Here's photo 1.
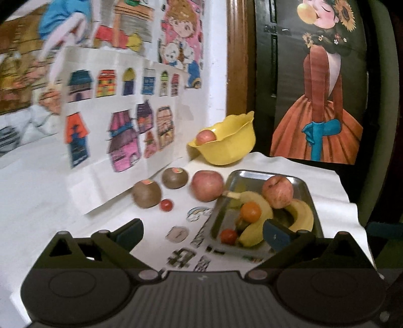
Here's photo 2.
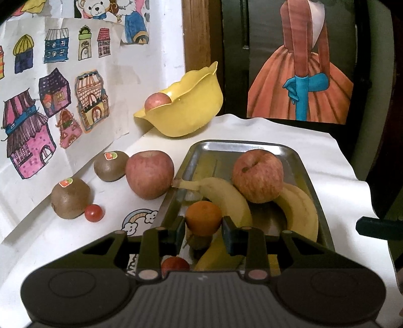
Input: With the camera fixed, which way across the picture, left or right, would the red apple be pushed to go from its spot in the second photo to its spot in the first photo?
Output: right
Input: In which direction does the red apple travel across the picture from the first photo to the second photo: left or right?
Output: left
